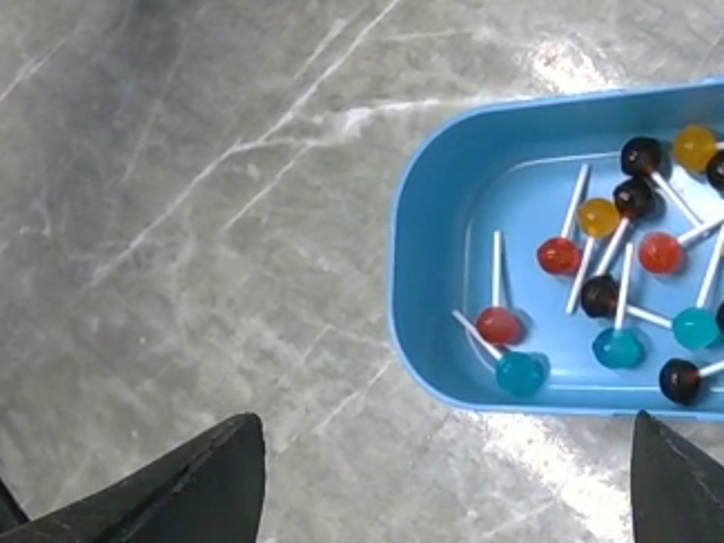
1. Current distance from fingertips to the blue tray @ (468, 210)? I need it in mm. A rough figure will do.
192 mm, roughly.
